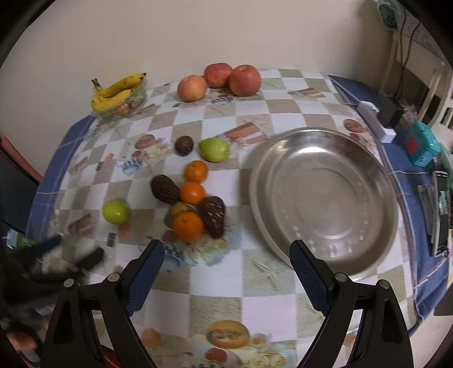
Would cropping away the left half of this picture keep the part of the steel plate located at x=318, y=188 in view?
Yes.
Suppose the picture is shown in a mirror. Does the steel plate located at x=318, y=188 then appear on the right?
No.
